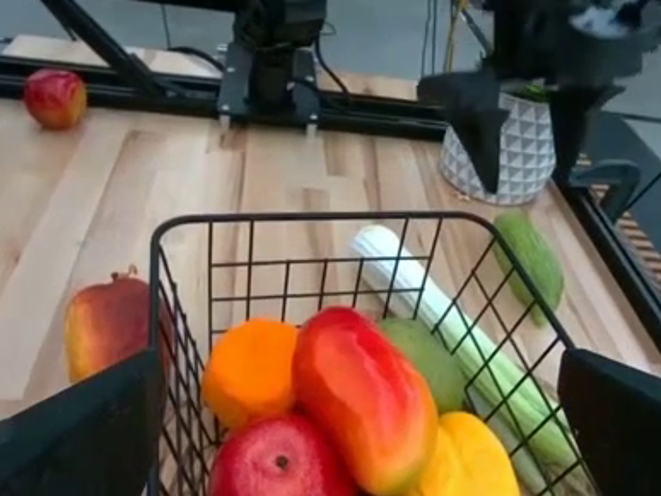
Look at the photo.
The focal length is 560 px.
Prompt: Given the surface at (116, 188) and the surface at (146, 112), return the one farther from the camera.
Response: The surface at (146, 112).

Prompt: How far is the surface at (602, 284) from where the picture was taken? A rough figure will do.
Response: About 56 centimeters.

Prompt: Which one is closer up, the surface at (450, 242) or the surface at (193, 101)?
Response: The surface at (450, 242).

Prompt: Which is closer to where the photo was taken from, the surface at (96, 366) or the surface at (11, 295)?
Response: The surface at (96, 366).

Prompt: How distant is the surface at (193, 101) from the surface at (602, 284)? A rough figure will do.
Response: About 51 centimeters.

